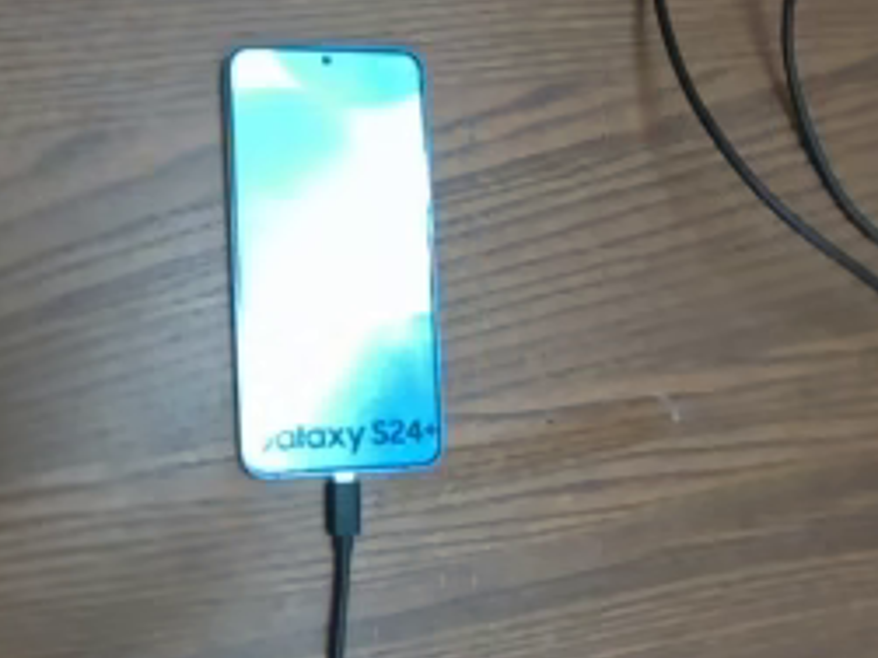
is the phone thinner than 10 cm across
Reply YES or NO.
YES
Can u tell how long the phone is
Round it. Reply in plain English.
Roughly 16 cm.
What's the depth of the phone in this frame? Round it. Reply in plain English.
Looks like 42 cm.
